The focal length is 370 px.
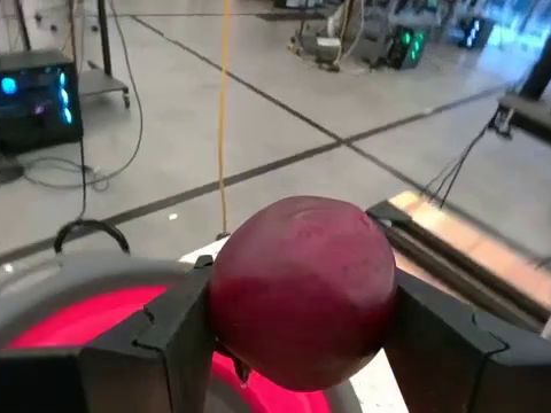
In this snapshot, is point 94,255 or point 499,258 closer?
point 94,255

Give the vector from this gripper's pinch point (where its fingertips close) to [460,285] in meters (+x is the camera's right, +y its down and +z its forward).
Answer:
(0.270, 0.097, 0.452)

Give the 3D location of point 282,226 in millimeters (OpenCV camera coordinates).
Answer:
(2, 5, 85)

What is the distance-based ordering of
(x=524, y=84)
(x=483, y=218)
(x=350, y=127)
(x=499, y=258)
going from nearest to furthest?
(x=499, y=258)
(x=524, y=84)
(x=483, y=218)
(x=350, y=127)

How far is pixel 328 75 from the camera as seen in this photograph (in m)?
3.968

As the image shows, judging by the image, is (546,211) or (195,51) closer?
(546,211)

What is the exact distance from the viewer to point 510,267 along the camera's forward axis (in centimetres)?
62.7

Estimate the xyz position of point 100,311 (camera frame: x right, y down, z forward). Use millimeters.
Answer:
(-106, 63, 219)

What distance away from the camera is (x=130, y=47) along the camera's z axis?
12.070 feet

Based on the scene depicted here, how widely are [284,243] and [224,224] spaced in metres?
1.776

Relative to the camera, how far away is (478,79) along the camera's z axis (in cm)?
465.4

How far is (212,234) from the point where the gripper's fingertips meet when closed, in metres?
1.711

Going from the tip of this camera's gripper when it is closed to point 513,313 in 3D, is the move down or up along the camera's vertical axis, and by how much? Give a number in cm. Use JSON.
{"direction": "down", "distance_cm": 13.1}

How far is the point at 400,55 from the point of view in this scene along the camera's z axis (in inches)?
176.49

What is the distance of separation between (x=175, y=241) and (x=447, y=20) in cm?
496.2

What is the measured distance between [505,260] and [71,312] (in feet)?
2.185

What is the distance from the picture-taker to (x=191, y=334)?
72 mm

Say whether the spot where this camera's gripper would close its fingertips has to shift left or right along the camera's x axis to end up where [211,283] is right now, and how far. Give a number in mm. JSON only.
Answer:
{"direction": "left", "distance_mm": 21}

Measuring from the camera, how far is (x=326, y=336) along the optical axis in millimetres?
78

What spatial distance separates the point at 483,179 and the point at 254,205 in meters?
1.747

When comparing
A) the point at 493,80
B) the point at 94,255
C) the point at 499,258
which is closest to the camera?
the point at 94,255

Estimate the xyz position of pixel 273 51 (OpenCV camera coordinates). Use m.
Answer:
(-0.025, -1.811, 4.339)

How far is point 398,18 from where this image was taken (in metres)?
4.451

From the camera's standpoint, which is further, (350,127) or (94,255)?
(350,127)

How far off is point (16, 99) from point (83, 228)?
89.7 cm

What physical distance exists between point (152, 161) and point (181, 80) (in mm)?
1326

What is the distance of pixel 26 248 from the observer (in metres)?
1.539
